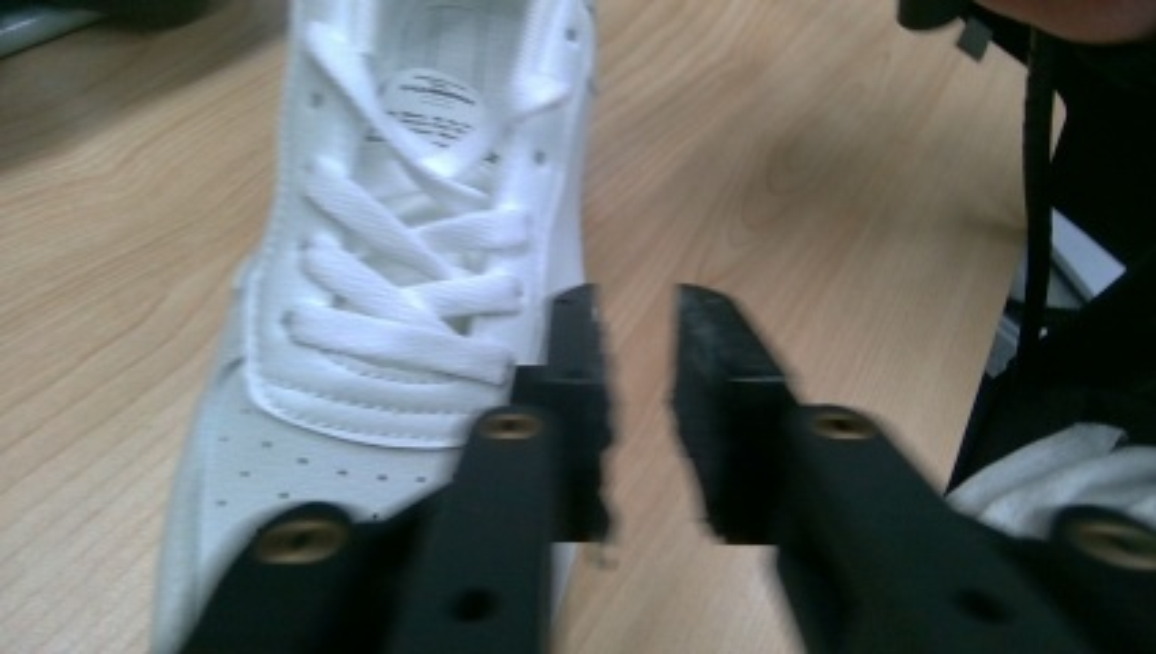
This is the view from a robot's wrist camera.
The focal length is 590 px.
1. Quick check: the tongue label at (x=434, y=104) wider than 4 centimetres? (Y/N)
N
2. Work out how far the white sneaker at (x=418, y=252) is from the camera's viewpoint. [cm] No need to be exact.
13 centimetres
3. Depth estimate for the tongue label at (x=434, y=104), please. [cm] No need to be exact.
14 centimetres
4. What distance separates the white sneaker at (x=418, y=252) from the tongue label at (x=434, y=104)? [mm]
39 millimetres
